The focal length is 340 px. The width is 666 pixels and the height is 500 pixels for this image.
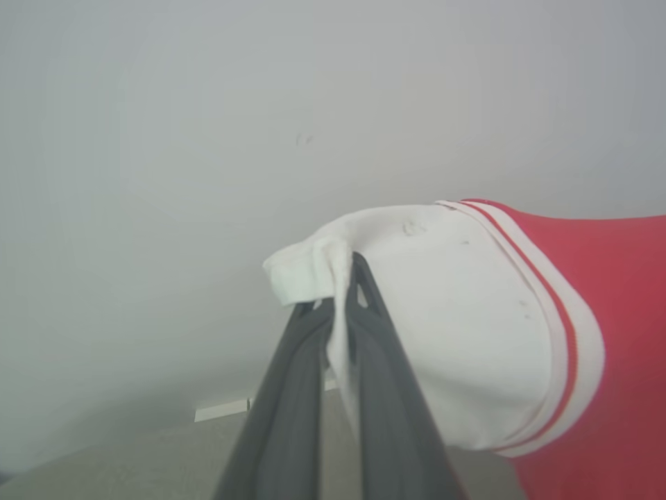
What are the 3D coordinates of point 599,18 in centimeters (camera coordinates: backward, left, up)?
(-32.2, -28.4, 24.8)

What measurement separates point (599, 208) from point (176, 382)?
2.250ft

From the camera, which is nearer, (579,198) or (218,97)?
(218,97)

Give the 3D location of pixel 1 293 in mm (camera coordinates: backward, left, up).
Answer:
(-433, 418, -55)

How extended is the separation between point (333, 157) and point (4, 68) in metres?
0.32

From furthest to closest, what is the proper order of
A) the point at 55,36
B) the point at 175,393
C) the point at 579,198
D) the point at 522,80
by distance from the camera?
the point at 175,393 → the point at 579,198 → the point at 522,80 → the point at 55,36

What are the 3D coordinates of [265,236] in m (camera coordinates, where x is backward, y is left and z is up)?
(-0.423, 0.084, 0.017)

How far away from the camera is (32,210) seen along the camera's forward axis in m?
0.38

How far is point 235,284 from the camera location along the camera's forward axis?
45.7cm

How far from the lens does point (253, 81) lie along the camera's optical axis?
0.33 metres

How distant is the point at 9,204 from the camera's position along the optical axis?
0.37m

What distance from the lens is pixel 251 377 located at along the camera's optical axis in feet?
1.82

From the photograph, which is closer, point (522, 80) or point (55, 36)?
point (55, 36)

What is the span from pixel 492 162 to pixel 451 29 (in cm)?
15.9

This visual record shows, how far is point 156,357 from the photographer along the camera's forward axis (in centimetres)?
51.7

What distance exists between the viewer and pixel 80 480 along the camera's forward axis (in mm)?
336

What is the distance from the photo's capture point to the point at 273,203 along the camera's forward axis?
40.2cm

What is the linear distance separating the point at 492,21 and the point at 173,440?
0.55 meters

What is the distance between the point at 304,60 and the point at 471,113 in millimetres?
190

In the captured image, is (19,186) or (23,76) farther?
(19,186)

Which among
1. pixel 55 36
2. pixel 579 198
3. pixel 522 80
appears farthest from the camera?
pixel 579 198

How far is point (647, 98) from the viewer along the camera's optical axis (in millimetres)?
372

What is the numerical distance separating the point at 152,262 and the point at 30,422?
407 millimetres
